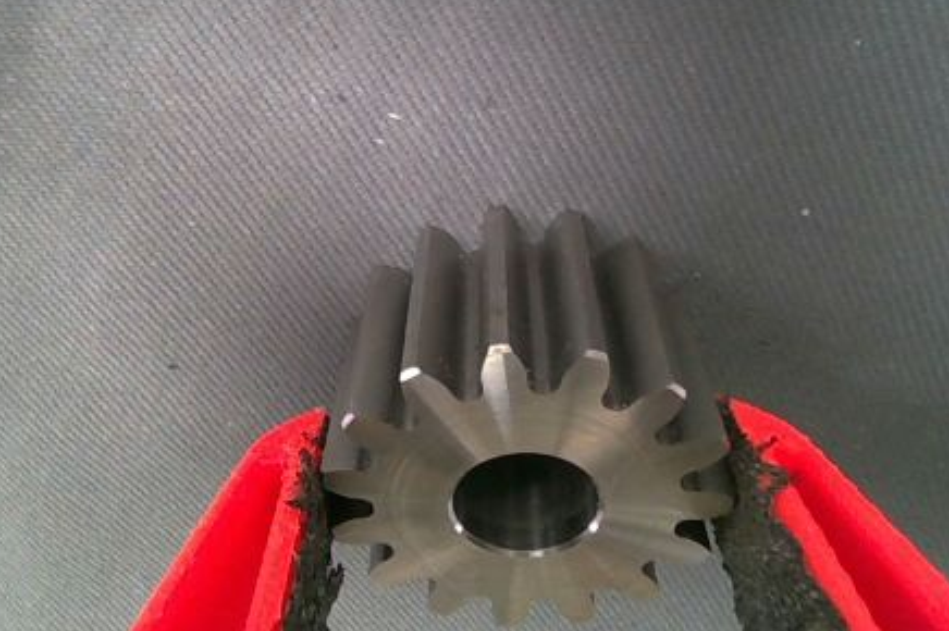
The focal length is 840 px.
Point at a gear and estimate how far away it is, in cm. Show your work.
Position in the image: (519, 471)
Edges: (510, 215), (534, 601)
Apparent size = √((534 - 510)² + (601 - 215)²) = 387 px
Actual size ≈ 4.2 cm
Depth = focal length × actual size / apparent size = 840 × 4.2 / 387 = 9.1 cm
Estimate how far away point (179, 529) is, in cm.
12.8
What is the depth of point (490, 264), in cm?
8.7
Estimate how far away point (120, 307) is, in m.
0.106
